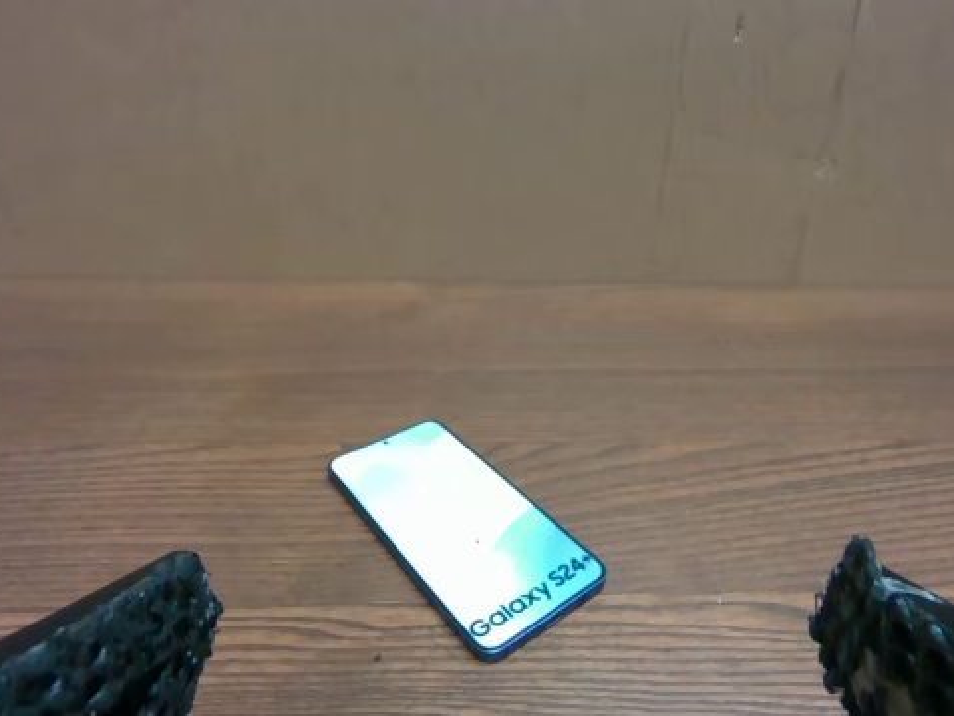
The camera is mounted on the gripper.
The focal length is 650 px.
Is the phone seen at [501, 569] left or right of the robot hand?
Easy: left.
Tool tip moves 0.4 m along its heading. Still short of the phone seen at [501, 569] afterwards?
No
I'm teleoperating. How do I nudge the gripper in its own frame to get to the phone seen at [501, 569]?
It's 0.012 m to the left, 0.151 m down and 0.159 m forward in the gripper's frame.
